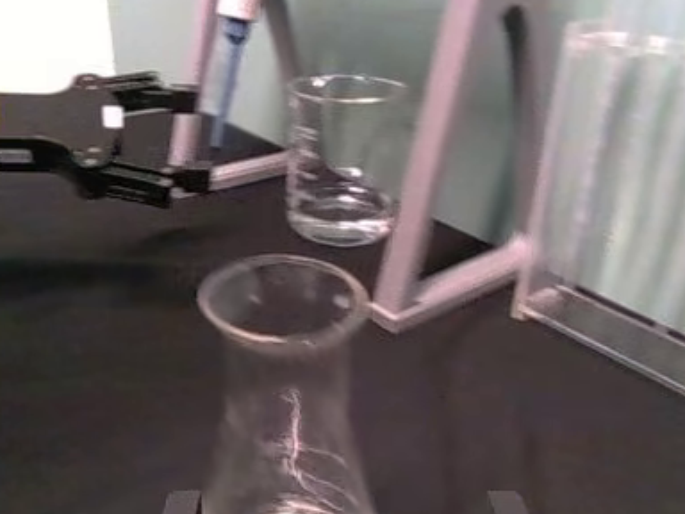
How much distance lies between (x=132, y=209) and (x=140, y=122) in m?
0.271

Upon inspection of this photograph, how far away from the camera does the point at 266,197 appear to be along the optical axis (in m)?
0.650

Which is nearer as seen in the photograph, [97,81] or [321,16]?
[97,81]

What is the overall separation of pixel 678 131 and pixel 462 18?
0.149m

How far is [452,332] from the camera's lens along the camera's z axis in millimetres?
455

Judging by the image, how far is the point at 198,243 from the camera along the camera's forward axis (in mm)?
554

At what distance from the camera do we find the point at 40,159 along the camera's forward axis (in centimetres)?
39.4

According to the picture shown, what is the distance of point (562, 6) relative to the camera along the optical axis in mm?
484

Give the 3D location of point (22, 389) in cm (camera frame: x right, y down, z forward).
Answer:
(-17.8, 7.4, 37.8)

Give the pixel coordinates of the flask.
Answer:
(282, 477)

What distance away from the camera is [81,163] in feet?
1.255

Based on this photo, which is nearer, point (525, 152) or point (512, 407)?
point (512, 407)

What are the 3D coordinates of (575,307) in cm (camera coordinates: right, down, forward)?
(15.7, 3.5, 48.1)

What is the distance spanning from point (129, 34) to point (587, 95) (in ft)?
2.536

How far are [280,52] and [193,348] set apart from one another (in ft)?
1.135

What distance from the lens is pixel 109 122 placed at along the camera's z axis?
0.404 metres

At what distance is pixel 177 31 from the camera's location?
898mm

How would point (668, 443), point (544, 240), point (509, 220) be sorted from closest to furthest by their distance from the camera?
point (668, 443) < point (544, 240) < point (509, 220)
